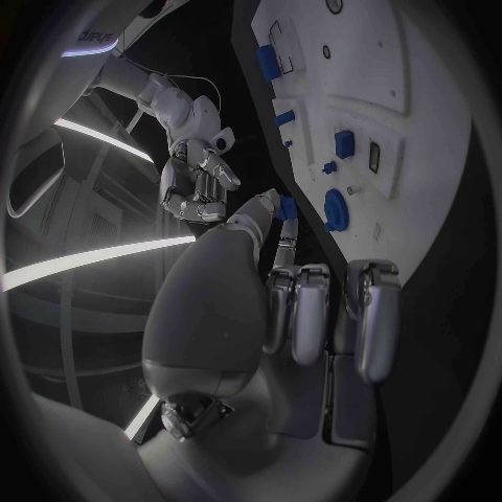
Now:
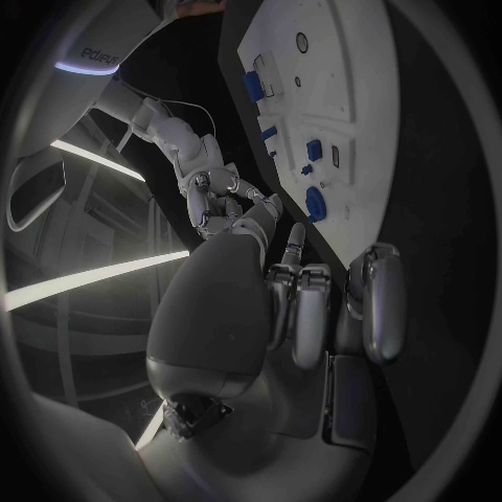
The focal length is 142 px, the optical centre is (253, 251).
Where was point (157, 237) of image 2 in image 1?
[165, 220]
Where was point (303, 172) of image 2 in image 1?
[325, 169]
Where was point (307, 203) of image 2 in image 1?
[326, 208]
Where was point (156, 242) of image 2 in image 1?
[164, 224]
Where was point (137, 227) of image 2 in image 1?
[146, 209]
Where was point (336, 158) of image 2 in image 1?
[374, 160]
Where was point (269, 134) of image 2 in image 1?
[285, 119]
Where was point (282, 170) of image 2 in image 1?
[298, 165]
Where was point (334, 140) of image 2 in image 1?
[374, 135]
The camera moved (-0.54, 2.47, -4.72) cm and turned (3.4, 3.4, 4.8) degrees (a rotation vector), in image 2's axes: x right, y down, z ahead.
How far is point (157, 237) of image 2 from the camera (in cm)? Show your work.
Match in image 1: (165, 220)
Lens distortion: too large to triangulate
Depth ≈ 245.4 cm
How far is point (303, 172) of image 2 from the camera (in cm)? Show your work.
Match in image 1: (325, 169)
Lens distortion: too large to triangulate
Depth ≈ 24.2 cm
